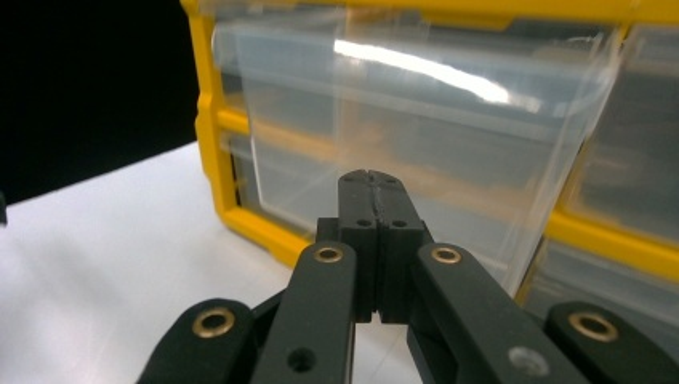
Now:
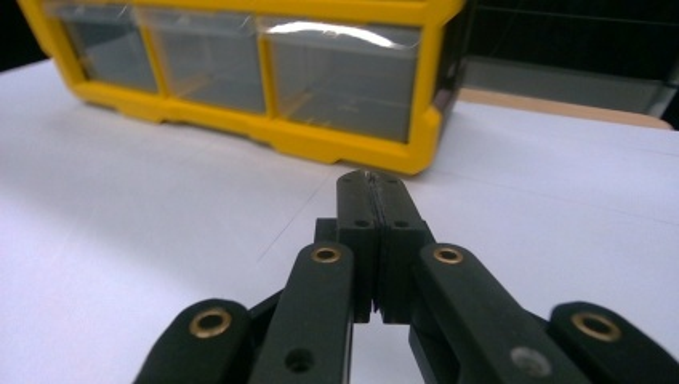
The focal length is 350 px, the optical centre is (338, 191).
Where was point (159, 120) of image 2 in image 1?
hidden
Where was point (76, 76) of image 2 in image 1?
[228, 200]
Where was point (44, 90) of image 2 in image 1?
[182, 196]
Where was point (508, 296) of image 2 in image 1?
on the gripper
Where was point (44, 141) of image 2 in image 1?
[191, 293]
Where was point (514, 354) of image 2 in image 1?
on the gripper
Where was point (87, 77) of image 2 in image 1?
[239, 202]
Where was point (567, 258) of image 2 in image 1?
out of view
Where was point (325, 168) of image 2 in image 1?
out of view
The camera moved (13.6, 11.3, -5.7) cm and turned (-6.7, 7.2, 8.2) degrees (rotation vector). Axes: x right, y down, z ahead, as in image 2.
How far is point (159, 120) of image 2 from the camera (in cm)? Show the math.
Match in image 1: hidden, so can't triangulate
Depth by eye ≈ 34.1 cm
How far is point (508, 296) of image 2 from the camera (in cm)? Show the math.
Match in image 1: it moves with the camera, so can't triangulate
Depth by eye ≈ 6.1 cm
